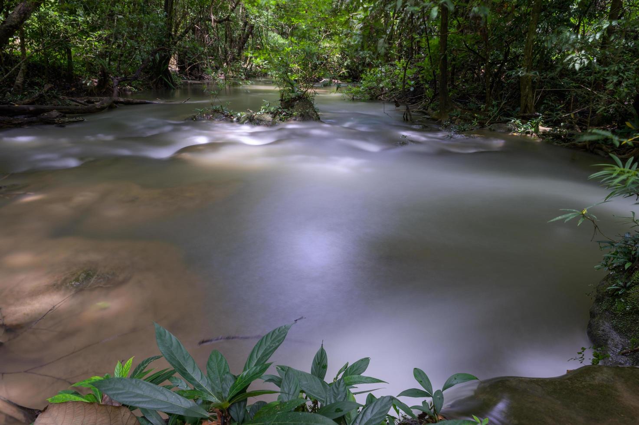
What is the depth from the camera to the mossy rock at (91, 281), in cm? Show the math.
Opposite edges: (60, 283), (115, 274)
Real size across the line of sight ≈ 37.5 cm
Apparent size = √((115 − 60)² + (283 − 274)²) = 56 px
Focal length ≈ 370 px
Depth = focal length × real size / apparent size = 370 × 37.5 / 56 = 247.8 cm
